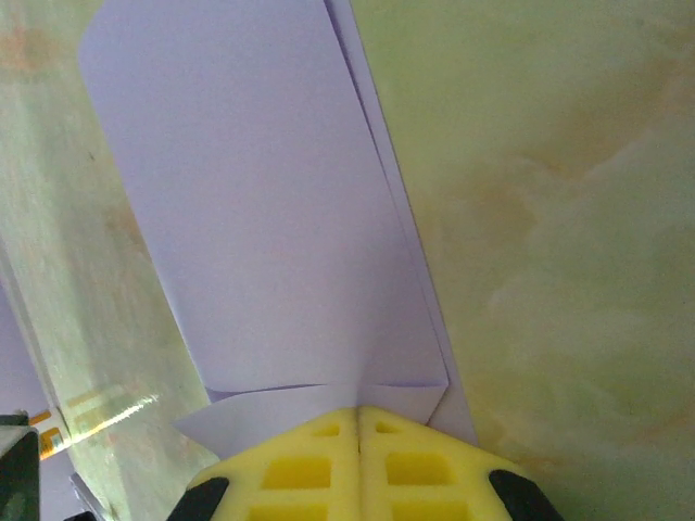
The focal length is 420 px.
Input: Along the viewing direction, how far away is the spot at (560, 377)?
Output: The camera is 6.0 centimeters from the spot at (560, 377).
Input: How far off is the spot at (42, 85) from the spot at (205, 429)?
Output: I get 16.3 centimeters.
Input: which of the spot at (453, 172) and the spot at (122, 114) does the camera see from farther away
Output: Farther: the spot at (122, 114)
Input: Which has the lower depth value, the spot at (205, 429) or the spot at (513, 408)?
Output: The spot at (513, 408) sits closer.
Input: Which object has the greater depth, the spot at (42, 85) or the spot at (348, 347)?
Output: The spot at (42, 85) is further away.
